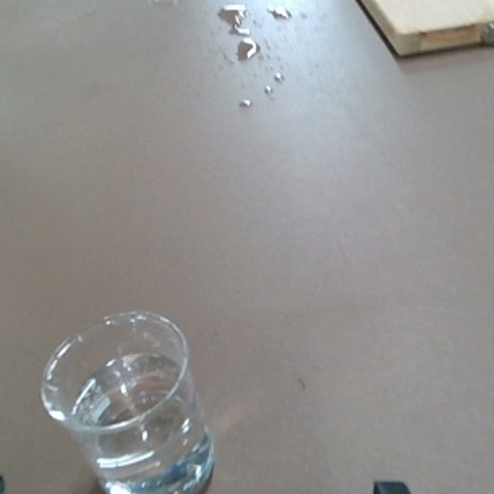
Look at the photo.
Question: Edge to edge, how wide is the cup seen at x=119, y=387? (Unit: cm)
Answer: 4.2

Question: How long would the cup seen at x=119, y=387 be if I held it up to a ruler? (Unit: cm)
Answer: 7.1

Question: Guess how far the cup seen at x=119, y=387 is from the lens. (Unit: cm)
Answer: 22.5

